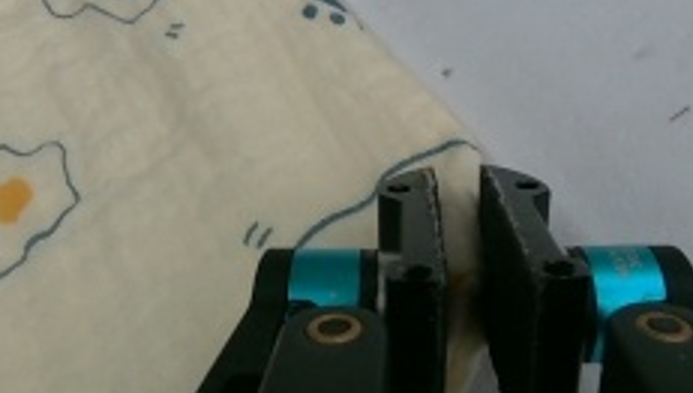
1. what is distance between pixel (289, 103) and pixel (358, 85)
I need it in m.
0.013m.
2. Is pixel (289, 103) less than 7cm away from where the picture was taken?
No.
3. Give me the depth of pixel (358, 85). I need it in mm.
118mm.
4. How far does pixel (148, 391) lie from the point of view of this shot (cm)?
9.8cm.
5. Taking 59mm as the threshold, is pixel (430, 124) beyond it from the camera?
Yes.
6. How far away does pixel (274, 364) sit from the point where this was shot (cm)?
6.4cm.
